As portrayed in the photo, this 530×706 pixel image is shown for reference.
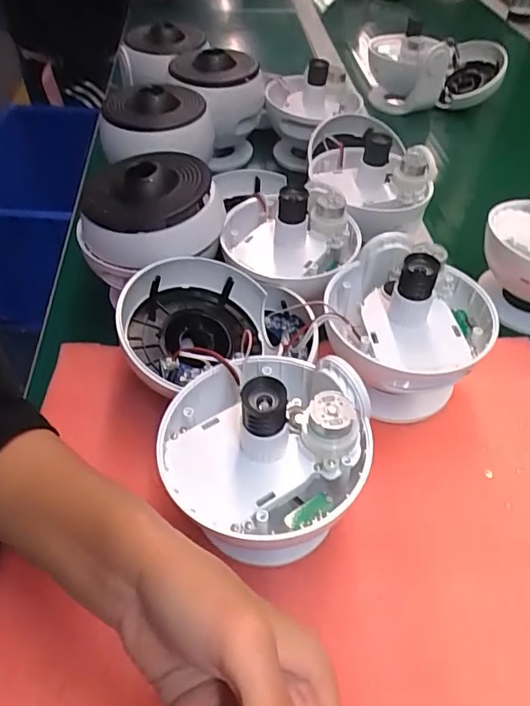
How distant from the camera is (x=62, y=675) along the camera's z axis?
10.90 inches

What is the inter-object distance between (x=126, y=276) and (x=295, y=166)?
1.163 feet

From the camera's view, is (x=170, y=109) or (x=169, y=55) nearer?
(x=170, y=109)

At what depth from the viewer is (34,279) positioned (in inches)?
39.20

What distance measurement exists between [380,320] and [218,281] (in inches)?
5.14

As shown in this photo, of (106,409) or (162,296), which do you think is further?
(162,296)

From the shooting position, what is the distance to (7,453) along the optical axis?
28.2 centimetres

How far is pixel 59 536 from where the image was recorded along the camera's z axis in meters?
0.240

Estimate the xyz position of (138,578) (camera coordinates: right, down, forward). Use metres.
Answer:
(-0.050, 0.089, 0.206)

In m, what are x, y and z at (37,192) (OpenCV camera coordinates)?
(-0.408, -0.289, 0.938)

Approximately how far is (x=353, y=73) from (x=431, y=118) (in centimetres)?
24.6

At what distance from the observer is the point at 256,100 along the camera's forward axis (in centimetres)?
62.0

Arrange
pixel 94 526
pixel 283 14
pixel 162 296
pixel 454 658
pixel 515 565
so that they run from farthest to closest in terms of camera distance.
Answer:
pixel 283 14
pixel 162 296
pixel 515 565
pixel 454 658
pixel 94 526

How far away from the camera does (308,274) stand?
41.1 cm

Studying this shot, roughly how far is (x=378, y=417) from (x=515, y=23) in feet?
3.296

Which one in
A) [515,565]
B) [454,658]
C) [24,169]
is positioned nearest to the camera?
[454,658]

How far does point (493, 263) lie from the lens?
0.464 metres

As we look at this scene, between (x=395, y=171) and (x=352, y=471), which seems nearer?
(x=352, y=471)

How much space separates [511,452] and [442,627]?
135 mm

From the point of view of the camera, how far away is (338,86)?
627 mm

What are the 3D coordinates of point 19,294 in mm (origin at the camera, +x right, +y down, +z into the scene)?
(-482, -116, 1028)

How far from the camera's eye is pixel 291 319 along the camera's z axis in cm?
41.1

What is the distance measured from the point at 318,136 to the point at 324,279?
0.256 metres
